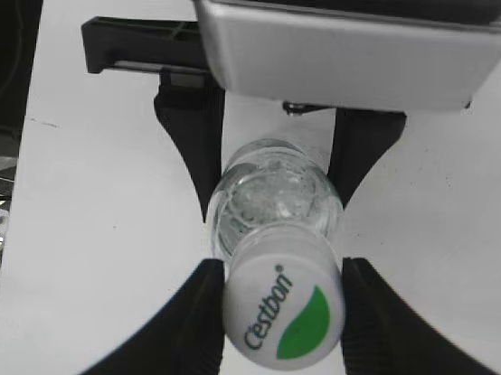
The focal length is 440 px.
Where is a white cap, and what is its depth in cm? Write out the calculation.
Location: (283, 304)
Edge pixels: (283, 223), (283, 370)
Span in the image = 370 − 223 = 147 px
Real span ≈ 3.6 cm
Distance = focal length × real span ÷ span in the image = 440 × 3.6 ÷ 147 = 10.8 cm
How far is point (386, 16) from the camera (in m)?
0.092
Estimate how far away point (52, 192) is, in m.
0.273
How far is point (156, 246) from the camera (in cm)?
28.5
